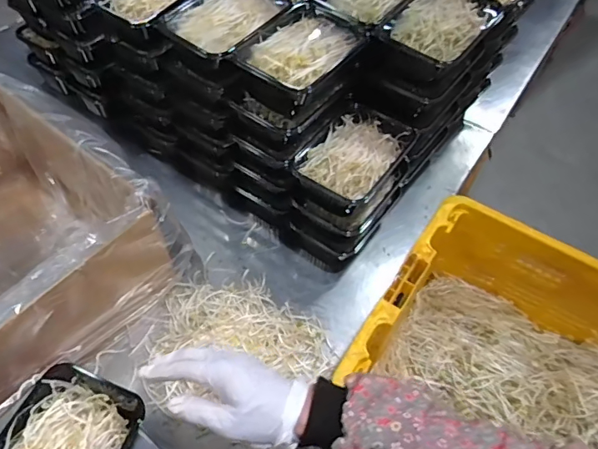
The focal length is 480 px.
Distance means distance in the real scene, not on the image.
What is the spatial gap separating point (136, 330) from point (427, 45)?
1.896 feet

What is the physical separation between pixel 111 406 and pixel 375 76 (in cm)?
55.3

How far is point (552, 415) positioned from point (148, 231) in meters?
0.663

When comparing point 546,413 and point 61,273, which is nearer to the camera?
point 61,273

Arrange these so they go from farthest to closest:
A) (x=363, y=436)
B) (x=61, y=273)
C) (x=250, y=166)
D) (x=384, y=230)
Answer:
(x=384, y=230) → (x=250, y=166) → (x=61, y=273) → (x=363, y=436)

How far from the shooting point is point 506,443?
0.397 meters

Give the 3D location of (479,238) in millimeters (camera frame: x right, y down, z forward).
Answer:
(300, 23, 829)

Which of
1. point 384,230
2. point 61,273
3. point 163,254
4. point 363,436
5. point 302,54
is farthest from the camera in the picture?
point 384,230

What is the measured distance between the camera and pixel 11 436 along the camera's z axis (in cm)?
46.4

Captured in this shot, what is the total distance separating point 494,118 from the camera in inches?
42.87

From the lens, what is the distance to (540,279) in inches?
32.53

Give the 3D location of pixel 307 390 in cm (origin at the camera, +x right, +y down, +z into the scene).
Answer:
(0.7, 14.7, 42.6)

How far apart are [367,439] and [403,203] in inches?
21.78

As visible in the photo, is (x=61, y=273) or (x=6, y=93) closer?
(x=61, y=273)

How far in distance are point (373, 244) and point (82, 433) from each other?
524 mm

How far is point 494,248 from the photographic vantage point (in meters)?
0.830

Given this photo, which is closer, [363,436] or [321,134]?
[363,436]

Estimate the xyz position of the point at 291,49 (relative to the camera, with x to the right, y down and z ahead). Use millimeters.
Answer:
(-11, -227, 624)

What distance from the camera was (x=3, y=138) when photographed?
82.0 centimetres

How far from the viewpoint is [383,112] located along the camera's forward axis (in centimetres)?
73.0

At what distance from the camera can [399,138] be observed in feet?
2.390

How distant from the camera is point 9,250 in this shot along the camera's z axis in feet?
2.387

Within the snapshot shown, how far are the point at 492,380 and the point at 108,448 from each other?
23.90 inches
